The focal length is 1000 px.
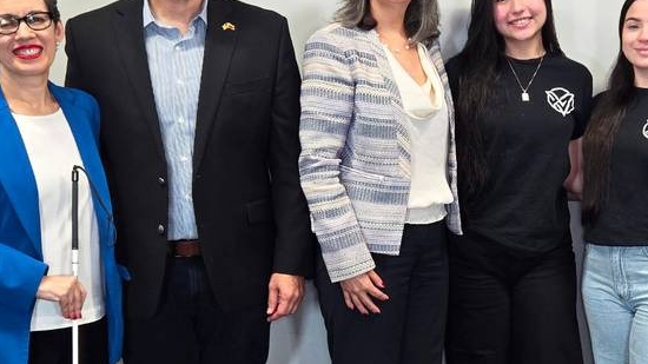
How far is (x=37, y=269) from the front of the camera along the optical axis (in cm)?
207

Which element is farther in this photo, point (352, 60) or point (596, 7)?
point (596, 7)

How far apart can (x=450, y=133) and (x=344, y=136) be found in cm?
27

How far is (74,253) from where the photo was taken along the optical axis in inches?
83.4

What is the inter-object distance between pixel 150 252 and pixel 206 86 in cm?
40

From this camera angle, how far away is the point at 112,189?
93.3 inches

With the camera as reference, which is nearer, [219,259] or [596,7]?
[219,259]

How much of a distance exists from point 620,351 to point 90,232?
1.31 m

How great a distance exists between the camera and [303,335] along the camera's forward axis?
2846 millimetres

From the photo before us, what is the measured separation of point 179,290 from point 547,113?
981 mm

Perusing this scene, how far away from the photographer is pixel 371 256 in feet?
7.71

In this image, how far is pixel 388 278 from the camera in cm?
237

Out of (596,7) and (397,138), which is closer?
(397,138)

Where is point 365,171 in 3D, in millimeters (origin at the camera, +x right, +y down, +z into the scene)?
(99, -24, 2361)

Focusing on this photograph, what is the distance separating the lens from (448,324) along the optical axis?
257cm

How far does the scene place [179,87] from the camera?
238 cm

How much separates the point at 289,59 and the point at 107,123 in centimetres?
44

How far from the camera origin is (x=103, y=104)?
2370 mm

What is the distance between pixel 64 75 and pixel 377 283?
1016 mm

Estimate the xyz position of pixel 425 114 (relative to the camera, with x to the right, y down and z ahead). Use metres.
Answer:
(0.24, -0.16, 2.39)

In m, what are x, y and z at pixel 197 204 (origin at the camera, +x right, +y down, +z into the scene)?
(-0.28, 0.05, 2.34)
